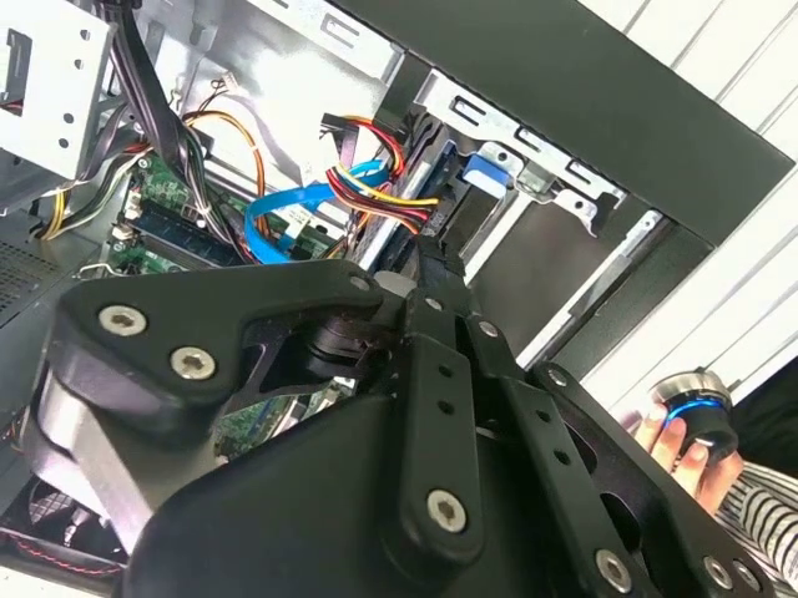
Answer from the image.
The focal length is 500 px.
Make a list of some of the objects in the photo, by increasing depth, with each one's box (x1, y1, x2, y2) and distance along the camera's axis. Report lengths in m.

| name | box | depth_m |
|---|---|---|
| metal drive bracket | [248, 0, 404, 83] | 0.153 |
| metal drive bracket | [416, 71, 626, 199] | 0.161 |
| metal drive bracket | [0, 0, 112, 179] | 0.163 |
| metal drive bracket | [476, 142, 524, 179] | 0.179 |
| metal drive bracket | [554, 189, 598, 235] | 0.189 |
| multicolored wire bundle | [327, 117, 439, 234] | 0.198 |
| multicolored wire bundle | [183, 96, 272, 238] | 0.312 |
| green circuit board | [136, 156, 288, 238] | 0.339 |
| multicolored wire bundle | [39, 191, 69, 240] | 0.344 |
| green circuit board | [107, 243, 185, 275] | 0.368 |

